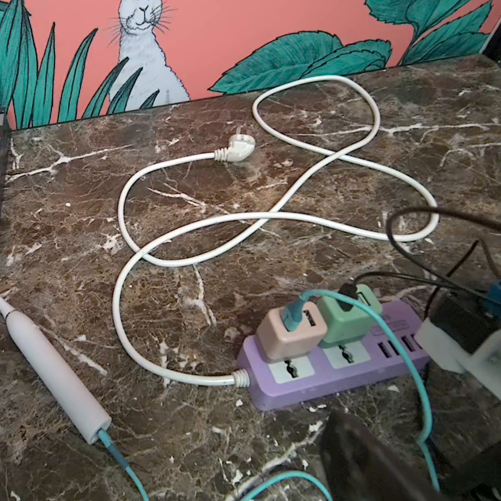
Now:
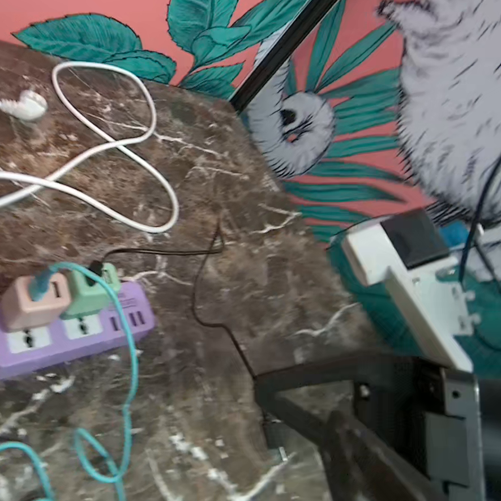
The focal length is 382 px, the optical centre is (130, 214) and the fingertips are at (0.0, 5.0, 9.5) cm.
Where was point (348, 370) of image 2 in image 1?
out of view
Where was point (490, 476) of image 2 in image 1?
out of view
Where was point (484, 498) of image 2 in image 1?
out of view
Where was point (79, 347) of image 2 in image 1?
[347, 376]
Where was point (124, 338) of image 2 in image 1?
[403, 365]
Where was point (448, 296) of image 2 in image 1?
out of view
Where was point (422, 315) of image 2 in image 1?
out of view
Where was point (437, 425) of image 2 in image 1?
out of view
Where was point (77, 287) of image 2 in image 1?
[331, 313]
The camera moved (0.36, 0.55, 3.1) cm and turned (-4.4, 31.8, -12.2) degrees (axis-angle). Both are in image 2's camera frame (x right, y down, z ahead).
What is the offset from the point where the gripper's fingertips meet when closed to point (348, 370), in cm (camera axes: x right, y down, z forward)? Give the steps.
Same point in image 1: out of view, so can't triangulate
Estimated depth ≈ 21.9 cm
Right of the camera ≈ 12.5 cm
Down from the camera ≈ 8.4 cm
Offset = (right, down, depth) − fingertips = (12.5, 8.4, 21.9) − (0.0, 5.0, 9.5) = (12.5, 3.4, 12.4) cm
Between the fingers? no
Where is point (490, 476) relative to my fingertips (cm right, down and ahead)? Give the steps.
Same point in image 1: out of view, so can't triangulate
Estimated depth ≈ 18.0 cm
Right of the camera ≈ 17.0 cm
Down from the camera ≈ 11.6 cm
Offset = (right, down, depth) − fingertips = (17.0, 11.6, 18.0) − (0.0, 5.0, 9.5) = (17.0, 6.6, 8.5) cm
Between the fingers? no
